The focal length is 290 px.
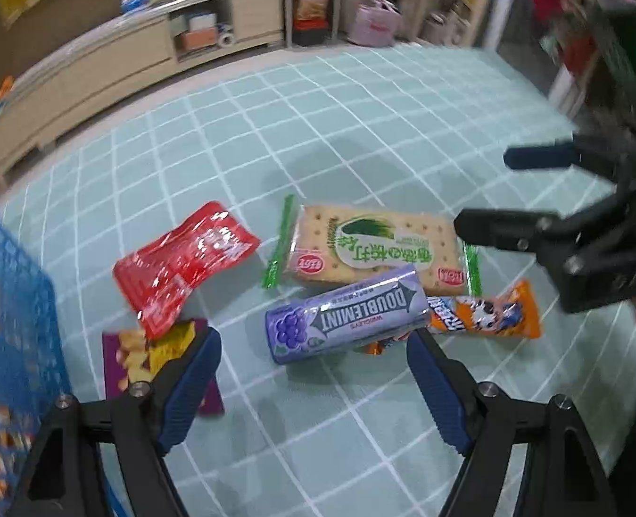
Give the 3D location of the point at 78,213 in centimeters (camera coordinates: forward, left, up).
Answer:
(18.9, 21.3, 3.9)

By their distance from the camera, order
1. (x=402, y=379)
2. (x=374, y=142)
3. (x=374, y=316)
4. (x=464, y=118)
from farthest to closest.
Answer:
(x=464, y=118) > (x=374, y=142) > (x=402, y=379) > (x=374, y=316)

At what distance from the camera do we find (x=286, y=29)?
3.869ft

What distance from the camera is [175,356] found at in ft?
0.460

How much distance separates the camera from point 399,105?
0.275 metres

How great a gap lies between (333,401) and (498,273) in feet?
0.480

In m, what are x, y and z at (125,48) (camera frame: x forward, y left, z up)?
(0.801, 0.851, 0.925)

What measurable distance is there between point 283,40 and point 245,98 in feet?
4.679

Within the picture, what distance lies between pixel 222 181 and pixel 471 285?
0.631 ft

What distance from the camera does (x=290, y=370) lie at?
14.8 cm

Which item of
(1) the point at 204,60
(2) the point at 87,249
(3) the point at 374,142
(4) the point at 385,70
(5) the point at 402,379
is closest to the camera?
(5) the point at 402,379

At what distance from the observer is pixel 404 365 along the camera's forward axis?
152 mm

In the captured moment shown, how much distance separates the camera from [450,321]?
14.3 cm

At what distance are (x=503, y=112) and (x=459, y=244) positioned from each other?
11.09 inches

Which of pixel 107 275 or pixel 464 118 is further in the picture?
pixel 464 118

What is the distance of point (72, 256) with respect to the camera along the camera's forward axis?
0.170m

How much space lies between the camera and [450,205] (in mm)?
210

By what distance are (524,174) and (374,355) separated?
0.253m

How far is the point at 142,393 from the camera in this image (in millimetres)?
66

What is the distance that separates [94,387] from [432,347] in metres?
0.192

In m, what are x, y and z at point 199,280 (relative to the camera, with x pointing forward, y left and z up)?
(0.160, 0.070, -0.013)

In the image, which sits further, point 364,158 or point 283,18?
point 283,18

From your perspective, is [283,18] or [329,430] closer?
[329,430]
